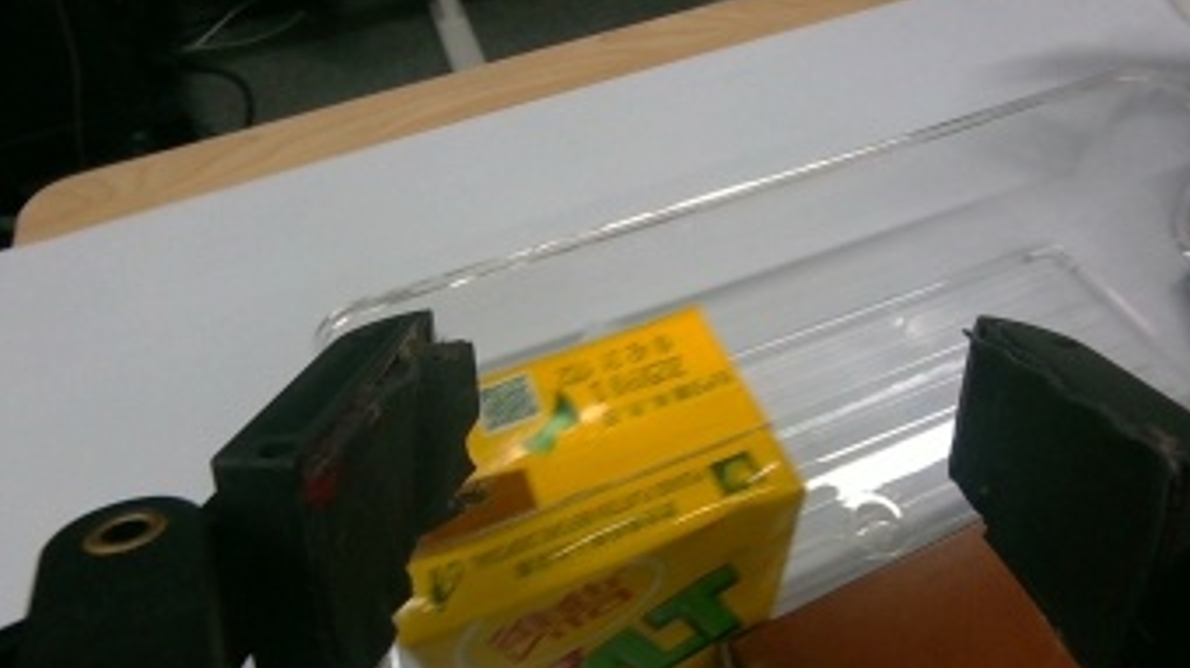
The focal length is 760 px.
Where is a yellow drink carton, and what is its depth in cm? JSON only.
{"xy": [624, 498], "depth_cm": 11.4}
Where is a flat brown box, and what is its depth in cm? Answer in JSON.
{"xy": [943, 655], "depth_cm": 14.7}
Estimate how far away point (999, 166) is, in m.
0.327
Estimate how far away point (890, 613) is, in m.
0.153
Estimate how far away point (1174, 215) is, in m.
0.301
